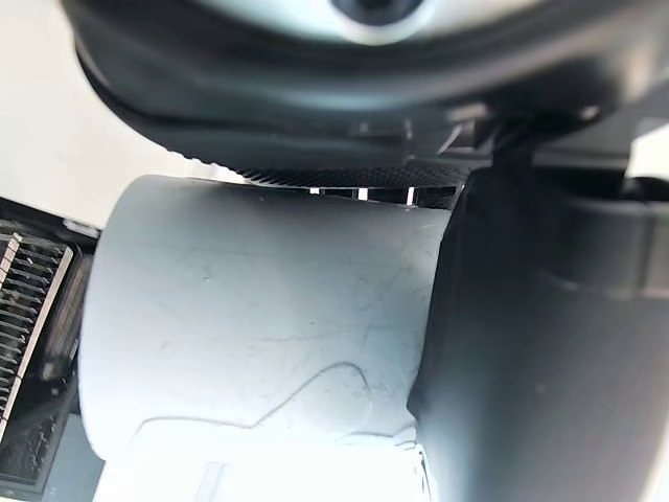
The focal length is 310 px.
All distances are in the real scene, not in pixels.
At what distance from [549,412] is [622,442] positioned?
0.034 ft

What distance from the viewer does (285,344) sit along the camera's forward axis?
0.07 m

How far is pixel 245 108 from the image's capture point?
0.05 m

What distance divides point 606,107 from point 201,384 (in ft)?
0.28

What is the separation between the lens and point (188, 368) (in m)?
0.07

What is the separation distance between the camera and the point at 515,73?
0.138 ft

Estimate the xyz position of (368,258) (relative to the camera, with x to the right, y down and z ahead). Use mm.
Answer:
(5, -2, 71)

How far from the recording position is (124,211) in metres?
0.07

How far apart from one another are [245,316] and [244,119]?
3.8 cm

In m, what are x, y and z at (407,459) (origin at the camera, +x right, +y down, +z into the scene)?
(0.013, 0.043, 0.069)

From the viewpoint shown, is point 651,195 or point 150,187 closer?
point 651,195

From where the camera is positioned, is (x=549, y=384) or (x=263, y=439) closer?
(x=549, y=384)

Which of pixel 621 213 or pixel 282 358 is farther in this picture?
pixel 282 358

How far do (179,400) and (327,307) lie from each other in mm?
37

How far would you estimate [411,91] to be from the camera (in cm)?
4.6

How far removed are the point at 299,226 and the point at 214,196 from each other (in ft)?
0.07

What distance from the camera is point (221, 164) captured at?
7.0cm

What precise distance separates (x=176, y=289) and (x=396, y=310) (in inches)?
1.87

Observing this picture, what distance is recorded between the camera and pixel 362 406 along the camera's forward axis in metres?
0.07

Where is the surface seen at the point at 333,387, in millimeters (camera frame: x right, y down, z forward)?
(-3, 25, 66)

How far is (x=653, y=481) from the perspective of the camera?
1.70 inches
